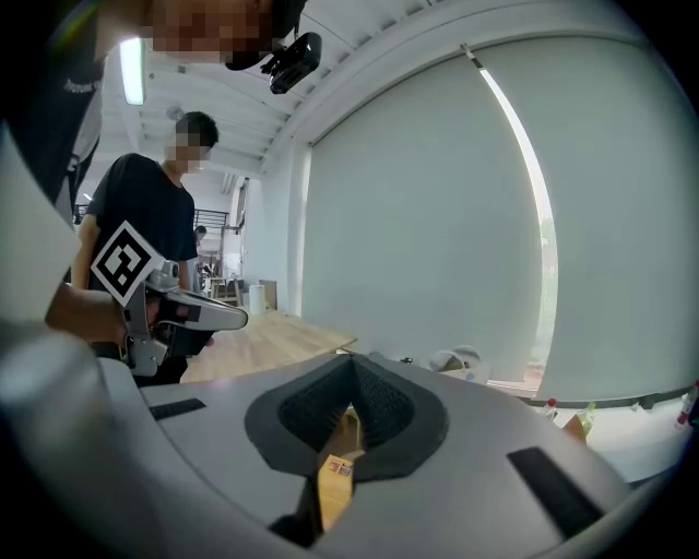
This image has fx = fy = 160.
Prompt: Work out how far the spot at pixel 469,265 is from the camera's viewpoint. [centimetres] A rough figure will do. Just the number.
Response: 67

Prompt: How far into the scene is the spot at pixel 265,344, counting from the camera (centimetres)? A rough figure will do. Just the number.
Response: 73

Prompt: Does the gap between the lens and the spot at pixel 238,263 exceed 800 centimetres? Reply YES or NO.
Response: NO.

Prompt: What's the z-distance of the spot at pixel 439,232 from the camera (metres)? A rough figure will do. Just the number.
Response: 0.76

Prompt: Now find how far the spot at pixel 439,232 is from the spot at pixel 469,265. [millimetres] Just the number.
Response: 221

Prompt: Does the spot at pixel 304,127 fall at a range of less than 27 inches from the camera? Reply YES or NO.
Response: NO.

